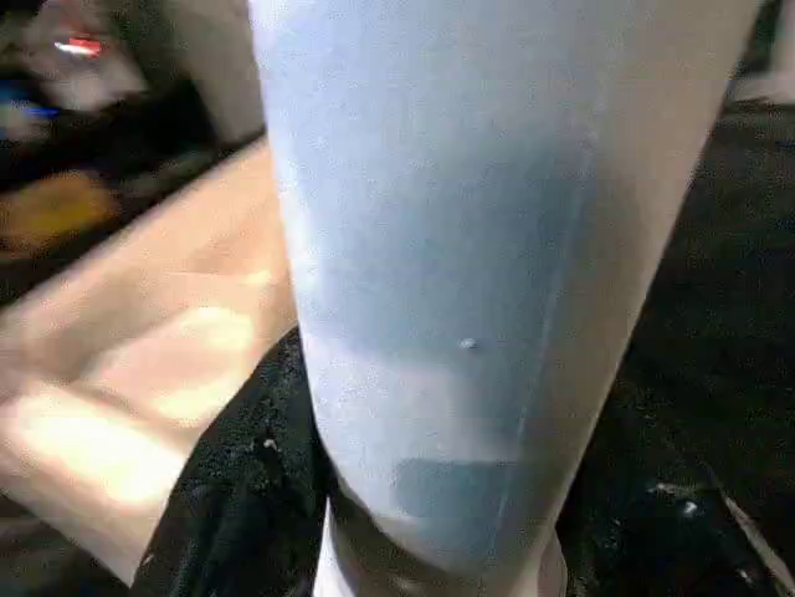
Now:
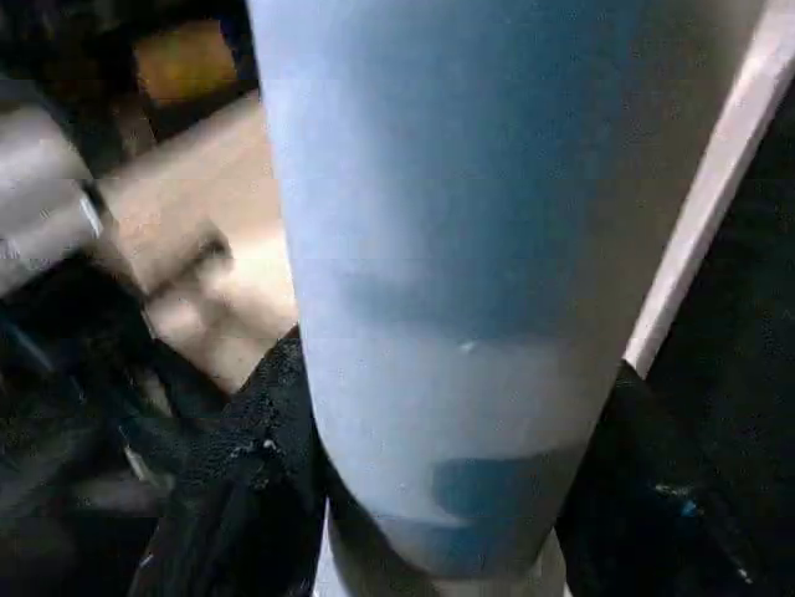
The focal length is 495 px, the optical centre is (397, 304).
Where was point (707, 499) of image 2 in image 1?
on the gripper
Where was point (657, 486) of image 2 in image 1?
on the gripper
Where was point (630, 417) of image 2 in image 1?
on the gripper
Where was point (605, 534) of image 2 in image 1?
on the gripper
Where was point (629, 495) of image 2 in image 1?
on the gripper
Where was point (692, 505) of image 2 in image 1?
on the gripper
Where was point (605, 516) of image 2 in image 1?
on the gripper
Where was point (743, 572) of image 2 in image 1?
on the gripper
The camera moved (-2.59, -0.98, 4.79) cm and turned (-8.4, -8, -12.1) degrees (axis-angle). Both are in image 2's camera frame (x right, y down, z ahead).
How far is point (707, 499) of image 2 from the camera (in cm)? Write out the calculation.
Same point in image 1: it moves with the camera, so can't triangulate
Estimated depth ≈ 5.9 cm
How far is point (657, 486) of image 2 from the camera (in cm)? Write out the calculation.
Same point in image 1: it moves with the camera, so can't triangulate
Estimated depth ≈ 6.2 cm
